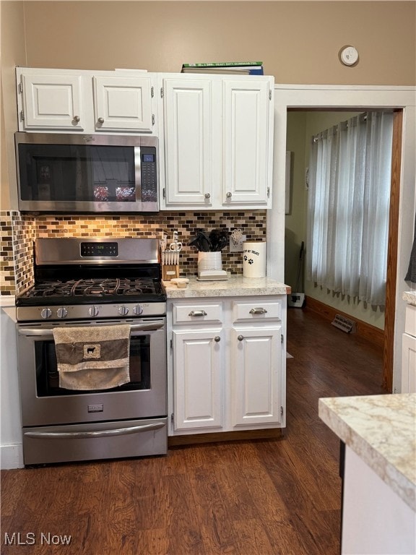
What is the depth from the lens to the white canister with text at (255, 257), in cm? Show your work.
Opposite edges: (254, 241), (254, 278)
Actual size across the line of sight ≈ 23.1 cm
Size in the image = 278 - 241 = 37 px
Focal length ≈ 460 px
Depth = focal length · actual size / size in the image = 460 · 23.1 / 37 = 287.2 cm
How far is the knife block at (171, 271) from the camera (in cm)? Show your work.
Opposite edges: (161, 272), (179, 272)
Actual size across the line of sight ≈ 10.7 cm
Size in the image = 179 - 161 = 18 px
Depth = focal length · actual size / size in the image = 460 · 10.7 / 18 = 273.4 cm
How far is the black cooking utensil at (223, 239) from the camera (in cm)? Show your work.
Opposite edges: (222, 228), (221, 251)
Actual size across the line of sight ≈ 14.4 cm
Size in the image = √((222 - 221)² + (251 - 228)²) = 23 px
Depth = focal length · actual size / size in the image = 460 · 14.4 / 23 = 288.0 cm
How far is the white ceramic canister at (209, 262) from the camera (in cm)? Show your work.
Opposite edges: (197, 261), (222, 261)
Actual size across the line of sight ≈ 15.5 cm
Size in the image = 222 - 197 = 25 px
Depth = focal length · actual size / size in the image = 460 · 15.5 / 25 = 285.2 cm
